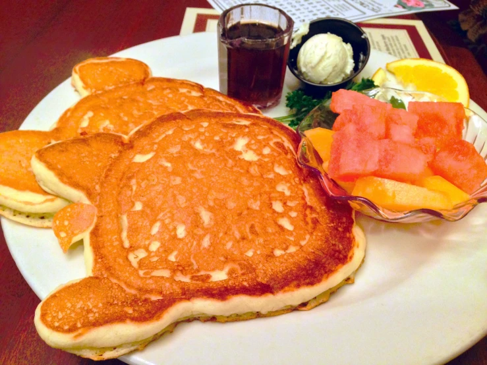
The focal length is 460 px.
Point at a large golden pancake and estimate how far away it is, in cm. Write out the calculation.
Pixel: (193, 232)
Endpoints: (37, 308), (348, 205)
Apparent span = √((348 - 37)² + (308 - 205)²) = 328 px
Actual span ≈ 16.2 cm
Depth = focal length × actual span / apparent span = 460 × 16.2 / 328 = 22.7 cm
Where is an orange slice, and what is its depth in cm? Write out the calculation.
Pixel: (431, 78)
Endpoints: (387, 63), (468, 91)
Apparent span = √((468 - 387)² + (91 - 63)²) = 86 px
Actual span ≈ 5.8 cm
Depth = focal length × actual span / apparent span = 460 × 5.8 / 86 = 31.0 cm
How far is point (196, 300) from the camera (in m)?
0.208
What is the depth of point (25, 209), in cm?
23.5
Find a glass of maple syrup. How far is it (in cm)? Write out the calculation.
Pixel: (254, 53)
Endpoints: (254, 104), (255, 4)
Apparent span = √((255 - 254)² + (104 - 4)²) = 100 px
Actual span ≈ 6.6 cm
Depth = focal length × actual span / apparent span = 460 × 6.6 / 100 = 30.4 cm
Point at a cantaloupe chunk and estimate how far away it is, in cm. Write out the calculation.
Pixel: (399, 195)
Endpoints: (354, 187), (452, 204)
Apparent span = √((452 - 354)² + (204 - 187)²) = 99 px
Actual span ≈ 4.8 cm
Depth = focal length × actual span / apparent span = 460 × 4.8 / 99 = 22.3 cm
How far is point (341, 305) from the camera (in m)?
0.223
